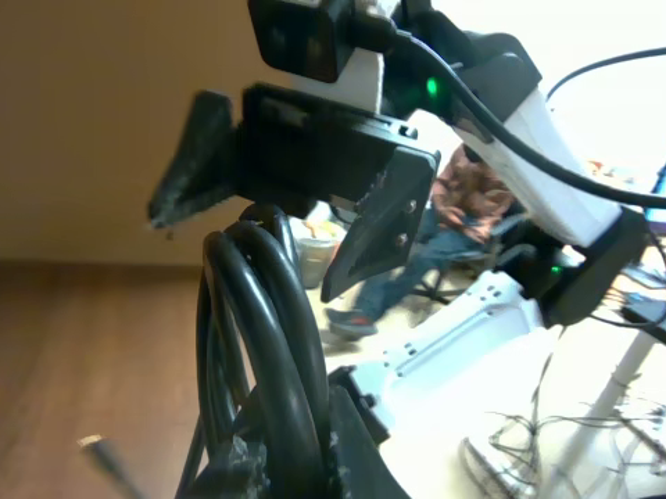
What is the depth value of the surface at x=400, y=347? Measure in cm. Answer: Somewhere near 47.7 cm.
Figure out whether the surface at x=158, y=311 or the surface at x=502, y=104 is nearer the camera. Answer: I'd say the surface at x=502, y=104.
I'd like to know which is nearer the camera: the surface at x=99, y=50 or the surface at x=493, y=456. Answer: The surface at x=99, y=50, I think.
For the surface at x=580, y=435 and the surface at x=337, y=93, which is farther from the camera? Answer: Probably the surface at x=580, y=435.
